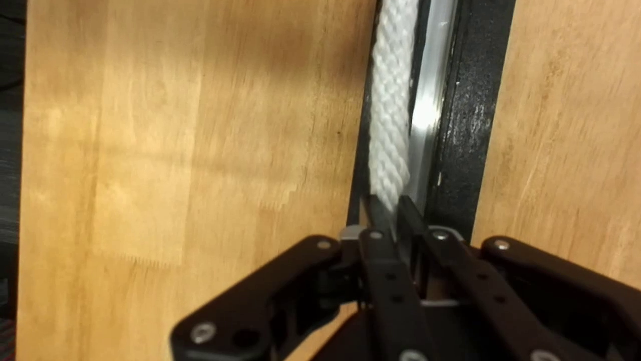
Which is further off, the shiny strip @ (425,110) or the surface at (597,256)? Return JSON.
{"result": "surface at (597,256)"}
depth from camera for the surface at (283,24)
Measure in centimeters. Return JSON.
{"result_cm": 25.2}
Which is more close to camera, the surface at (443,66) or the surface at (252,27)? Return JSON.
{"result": "surface at (443,66)"}
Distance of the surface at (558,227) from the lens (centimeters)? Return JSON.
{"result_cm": 24.3}
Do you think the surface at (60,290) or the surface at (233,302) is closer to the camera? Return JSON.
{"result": "surface at (233,302)"}
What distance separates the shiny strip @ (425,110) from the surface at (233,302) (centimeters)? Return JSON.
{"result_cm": 14.0}
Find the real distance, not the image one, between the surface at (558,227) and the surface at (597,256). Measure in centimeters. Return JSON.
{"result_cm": 3.2}
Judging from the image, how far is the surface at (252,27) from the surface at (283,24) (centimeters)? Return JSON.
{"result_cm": 2.2}
